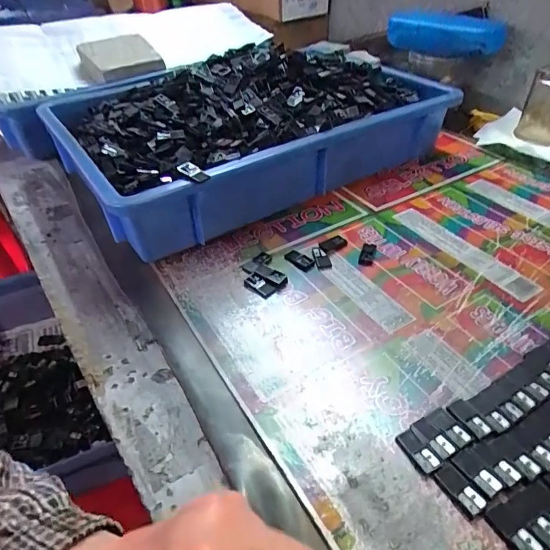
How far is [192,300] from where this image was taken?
368mm

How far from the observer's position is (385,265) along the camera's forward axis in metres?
0.400

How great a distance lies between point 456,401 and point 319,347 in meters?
0.099

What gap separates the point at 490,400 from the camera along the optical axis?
0.930 ft

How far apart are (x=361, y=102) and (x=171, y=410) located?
37.2 cm

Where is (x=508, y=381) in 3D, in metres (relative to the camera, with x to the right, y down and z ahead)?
(0.160, 0.073, 0.295)

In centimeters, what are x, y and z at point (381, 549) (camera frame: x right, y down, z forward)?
(5.5, 14.1, 22.2)

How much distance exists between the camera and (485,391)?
11.40 inches

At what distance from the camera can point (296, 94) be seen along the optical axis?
0.489 meters

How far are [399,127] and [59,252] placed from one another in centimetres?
39.2

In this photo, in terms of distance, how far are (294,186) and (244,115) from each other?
0.114 meters

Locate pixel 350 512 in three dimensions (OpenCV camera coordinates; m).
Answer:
(0.041, 0.130, 0.236)

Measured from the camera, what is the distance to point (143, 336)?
342 mm

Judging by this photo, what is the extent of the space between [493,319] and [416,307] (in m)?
0.059

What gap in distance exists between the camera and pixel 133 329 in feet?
1.147

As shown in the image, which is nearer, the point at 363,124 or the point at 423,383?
the point at 423,383

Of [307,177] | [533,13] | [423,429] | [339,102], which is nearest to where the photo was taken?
[423,429]

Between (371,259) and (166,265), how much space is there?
7.57 inches

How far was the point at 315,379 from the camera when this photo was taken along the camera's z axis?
0.304 m

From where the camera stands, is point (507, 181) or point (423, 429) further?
point (507, 181)

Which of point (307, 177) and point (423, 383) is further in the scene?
point (307, 177)

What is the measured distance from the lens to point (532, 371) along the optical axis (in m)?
0.300

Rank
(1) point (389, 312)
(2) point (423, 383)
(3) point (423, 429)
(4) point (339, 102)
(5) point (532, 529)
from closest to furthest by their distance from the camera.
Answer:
(5) point (532, 529), (3) point (423, 429), (2) point (423, 383), (1) point (389, 312), (4) point (339, 102)
